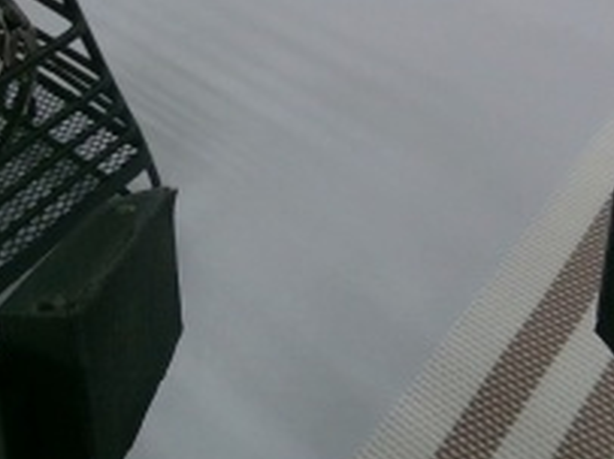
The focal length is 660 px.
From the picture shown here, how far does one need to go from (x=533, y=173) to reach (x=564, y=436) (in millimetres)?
80

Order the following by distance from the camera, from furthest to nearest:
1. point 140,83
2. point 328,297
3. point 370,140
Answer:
1. point 140,83
2. point 370,140
3. point 328,297

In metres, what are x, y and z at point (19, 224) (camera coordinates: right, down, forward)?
(-0.075, -0.001, 0.174)

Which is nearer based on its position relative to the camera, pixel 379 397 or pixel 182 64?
pixel 379 397

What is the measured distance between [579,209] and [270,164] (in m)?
0.096

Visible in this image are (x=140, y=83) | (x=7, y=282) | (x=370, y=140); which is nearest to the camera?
(x=7, y=282)

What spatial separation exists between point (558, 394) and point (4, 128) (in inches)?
6.96

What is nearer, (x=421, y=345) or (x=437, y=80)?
(x=421, y=345)

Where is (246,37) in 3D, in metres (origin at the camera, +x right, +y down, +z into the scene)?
(-0.022, -0.072, 0.244)

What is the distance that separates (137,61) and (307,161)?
80mm

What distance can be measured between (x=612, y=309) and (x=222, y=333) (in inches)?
4.37

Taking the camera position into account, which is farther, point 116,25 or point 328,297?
point 116,25

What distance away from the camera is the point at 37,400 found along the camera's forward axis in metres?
0.070

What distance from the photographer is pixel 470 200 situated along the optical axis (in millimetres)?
198

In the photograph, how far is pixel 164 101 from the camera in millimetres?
230

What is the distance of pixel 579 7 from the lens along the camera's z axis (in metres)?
0.240

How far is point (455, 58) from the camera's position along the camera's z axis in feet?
0.755

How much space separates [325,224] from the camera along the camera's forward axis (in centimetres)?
19.7

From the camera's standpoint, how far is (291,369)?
0.571 feet

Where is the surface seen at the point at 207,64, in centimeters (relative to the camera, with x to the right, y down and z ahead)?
(-3.6, -6.0, 23.8)

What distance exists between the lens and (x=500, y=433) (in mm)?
160

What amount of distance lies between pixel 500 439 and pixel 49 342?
12.3cm

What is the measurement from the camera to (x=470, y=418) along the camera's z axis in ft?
0.534
